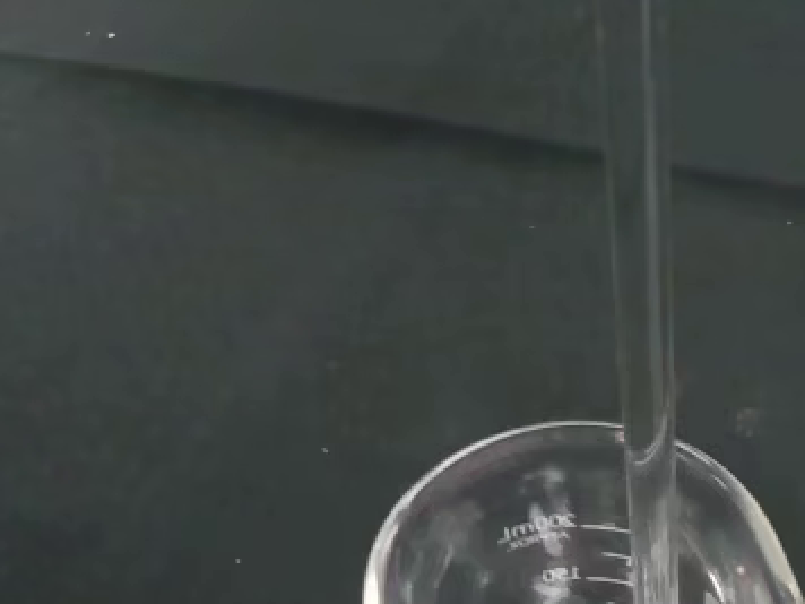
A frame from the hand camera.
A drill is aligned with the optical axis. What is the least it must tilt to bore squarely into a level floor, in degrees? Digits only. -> 47
